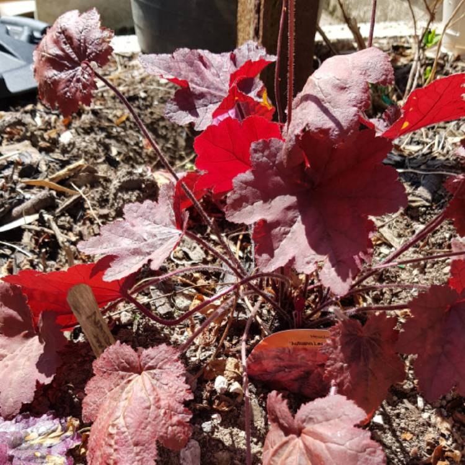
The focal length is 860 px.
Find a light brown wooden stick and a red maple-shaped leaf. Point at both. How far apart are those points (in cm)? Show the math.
Light brown wooden stick: at (90, 318), depth ≈ 53.5 cm
Red maple-shaped leaf: at (315, 204), depth ≈ 48.8 cm
Difference across the image ≈ 15.3 cm
Depth difference = 53.5 - 48.8 = 4.7 cm
Straight-line distance = sqrt(difference across the image^2 + depth difference^2) = sqrt(15.3^2 + 4.7^2) = 16.0 cm
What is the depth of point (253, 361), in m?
0.552
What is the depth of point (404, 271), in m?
0.660
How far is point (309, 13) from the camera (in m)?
0.749
